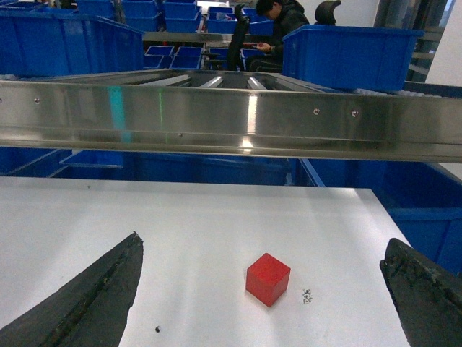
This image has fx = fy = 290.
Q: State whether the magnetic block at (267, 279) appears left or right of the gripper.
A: right
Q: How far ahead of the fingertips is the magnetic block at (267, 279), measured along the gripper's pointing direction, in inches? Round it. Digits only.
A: 5
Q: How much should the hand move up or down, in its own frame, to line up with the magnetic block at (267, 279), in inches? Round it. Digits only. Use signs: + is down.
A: 7
